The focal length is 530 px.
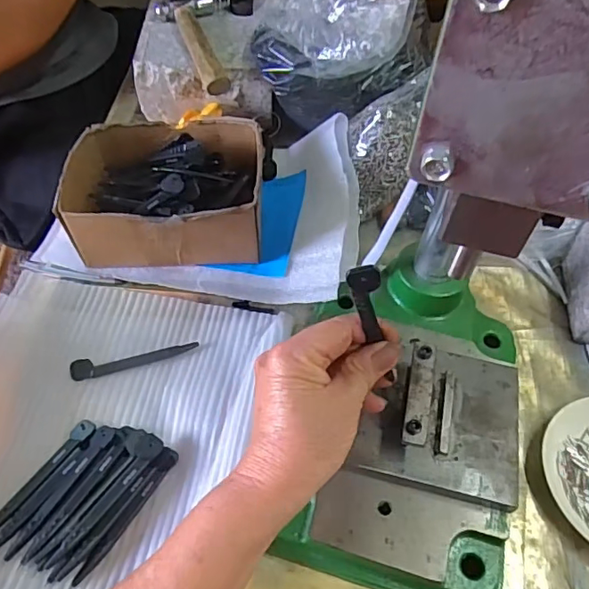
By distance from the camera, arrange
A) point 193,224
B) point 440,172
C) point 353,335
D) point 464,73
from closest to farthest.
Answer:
point 464,73 < point 440,172 < point 353,335 < point 193,224

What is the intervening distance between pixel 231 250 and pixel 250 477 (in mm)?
233

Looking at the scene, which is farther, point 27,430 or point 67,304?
point 67,304

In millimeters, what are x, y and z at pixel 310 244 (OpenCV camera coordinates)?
(14, -43, 461)

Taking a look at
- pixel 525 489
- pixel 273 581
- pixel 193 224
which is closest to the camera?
pixel 273 581

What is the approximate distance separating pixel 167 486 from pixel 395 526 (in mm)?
153

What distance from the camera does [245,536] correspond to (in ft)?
0.81

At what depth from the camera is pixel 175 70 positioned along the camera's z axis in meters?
0.52

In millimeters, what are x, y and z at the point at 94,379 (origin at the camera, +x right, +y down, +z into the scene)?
(-156, 66, 407)

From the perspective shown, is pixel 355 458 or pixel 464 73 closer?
pixel 464 73

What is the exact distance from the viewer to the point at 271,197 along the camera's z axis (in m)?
0.52

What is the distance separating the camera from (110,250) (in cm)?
44.4

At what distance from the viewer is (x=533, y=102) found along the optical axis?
15.6cm

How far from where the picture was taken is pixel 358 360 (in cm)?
29.3

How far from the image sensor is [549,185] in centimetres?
17.5

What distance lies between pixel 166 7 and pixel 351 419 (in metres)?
0.48

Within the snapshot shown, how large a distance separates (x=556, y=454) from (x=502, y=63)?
1.061 feet

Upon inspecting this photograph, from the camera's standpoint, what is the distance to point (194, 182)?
450 millimetres

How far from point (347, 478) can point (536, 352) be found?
218 mm

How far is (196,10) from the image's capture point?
556 mm

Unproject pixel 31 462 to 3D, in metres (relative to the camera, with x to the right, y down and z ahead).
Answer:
(-0.183, 0.116, 0.363)

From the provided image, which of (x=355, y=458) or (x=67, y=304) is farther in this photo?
(x=67, y=304)
